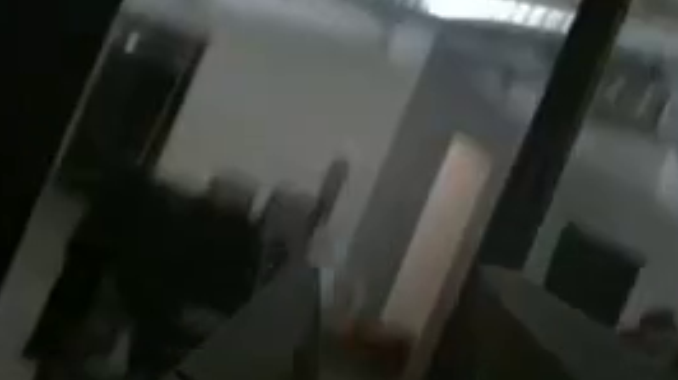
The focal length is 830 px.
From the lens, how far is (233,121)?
13.299 feet

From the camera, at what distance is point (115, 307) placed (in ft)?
8.442

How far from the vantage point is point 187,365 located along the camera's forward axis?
0.246 ft

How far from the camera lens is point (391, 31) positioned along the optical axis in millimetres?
4139

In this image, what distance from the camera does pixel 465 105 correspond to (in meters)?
4.094

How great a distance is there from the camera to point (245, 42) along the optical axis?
4.096 meters

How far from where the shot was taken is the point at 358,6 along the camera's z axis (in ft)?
13.573

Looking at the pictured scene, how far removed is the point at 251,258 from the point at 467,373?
6.204 ft

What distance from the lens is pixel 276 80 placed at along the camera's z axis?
4080 millimetres

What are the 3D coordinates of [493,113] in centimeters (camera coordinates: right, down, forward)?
(75.3, -37.8, 406.8)

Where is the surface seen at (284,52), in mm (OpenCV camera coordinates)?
(-276, -687, 4097)

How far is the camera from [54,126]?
2.177 metres

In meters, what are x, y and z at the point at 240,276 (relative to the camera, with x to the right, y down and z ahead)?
(-0.307, 0.267, 2.580)
